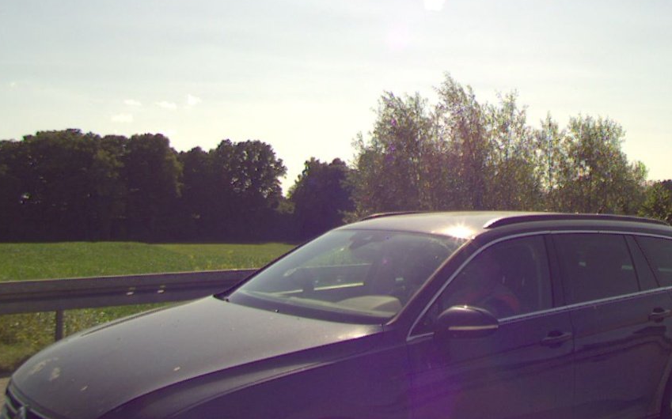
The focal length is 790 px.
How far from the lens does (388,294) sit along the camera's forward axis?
5.15 m

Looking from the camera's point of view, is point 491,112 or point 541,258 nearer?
point 541,258

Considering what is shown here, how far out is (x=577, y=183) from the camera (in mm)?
23806

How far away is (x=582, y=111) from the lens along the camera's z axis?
956 inches

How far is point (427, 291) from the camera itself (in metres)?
5.51

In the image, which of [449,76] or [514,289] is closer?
[514,289]

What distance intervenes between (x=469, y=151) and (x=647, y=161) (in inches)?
362

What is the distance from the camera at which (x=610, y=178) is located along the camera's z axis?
24.6m

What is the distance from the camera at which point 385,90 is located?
2026 cm

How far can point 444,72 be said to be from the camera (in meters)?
20.6

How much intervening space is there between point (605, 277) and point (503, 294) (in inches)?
37.1

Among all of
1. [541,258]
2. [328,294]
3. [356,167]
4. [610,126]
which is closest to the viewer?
[541,258]

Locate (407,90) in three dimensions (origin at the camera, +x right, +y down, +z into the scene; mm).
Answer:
(1941, -3050, 20830)

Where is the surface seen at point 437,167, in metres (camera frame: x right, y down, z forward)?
(2.52, -1.00, 19.05)

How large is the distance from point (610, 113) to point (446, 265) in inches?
845

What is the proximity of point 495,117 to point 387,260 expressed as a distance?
1557cm

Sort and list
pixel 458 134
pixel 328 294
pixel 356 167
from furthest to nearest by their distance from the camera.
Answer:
pixel 458 134, pixel 356 167, pixel 328 294

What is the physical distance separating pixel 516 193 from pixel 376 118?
4.18 meters

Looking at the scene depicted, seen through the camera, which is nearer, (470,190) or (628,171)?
(470,190)

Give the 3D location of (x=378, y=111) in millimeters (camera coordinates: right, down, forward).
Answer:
(1218, -2581, 21502)

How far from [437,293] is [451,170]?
616 inches

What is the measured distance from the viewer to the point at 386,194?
19.4 m

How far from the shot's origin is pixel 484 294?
507 cm
